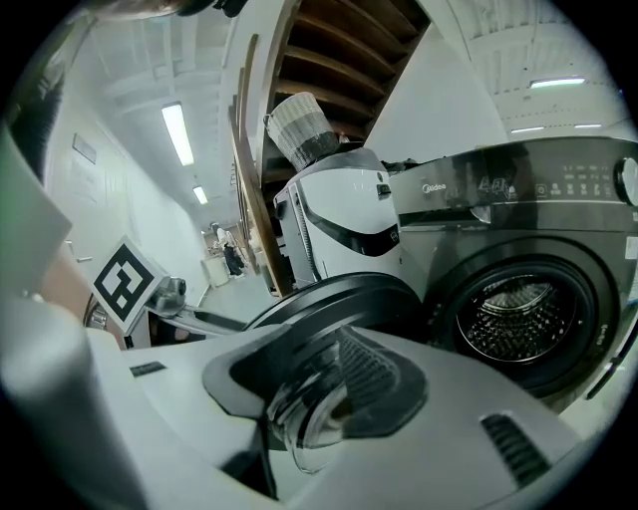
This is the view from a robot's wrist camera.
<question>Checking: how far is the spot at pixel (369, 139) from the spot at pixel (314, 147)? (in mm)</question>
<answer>1274mm</answer>
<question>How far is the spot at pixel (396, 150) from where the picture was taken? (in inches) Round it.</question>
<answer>54in</answer>
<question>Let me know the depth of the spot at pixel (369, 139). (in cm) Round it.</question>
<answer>153cm</answer>
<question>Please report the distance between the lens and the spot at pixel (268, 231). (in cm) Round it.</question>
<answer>149cm</answer>
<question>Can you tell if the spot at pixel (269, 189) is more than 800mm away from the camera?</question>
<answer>yes</answer>
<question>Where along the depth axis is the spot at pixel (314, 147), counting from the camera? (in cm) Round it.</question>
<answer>74cm</answer>
